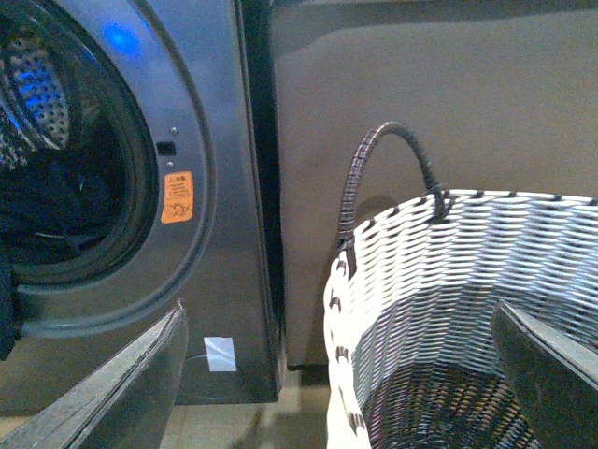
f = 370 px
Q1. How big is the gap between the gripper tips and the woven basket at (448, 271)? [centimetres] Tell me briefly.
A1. 35.4 centimetres, roughly.

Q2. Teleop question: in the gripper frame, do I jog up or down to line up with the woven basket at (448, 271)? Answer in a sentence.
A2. It's down.

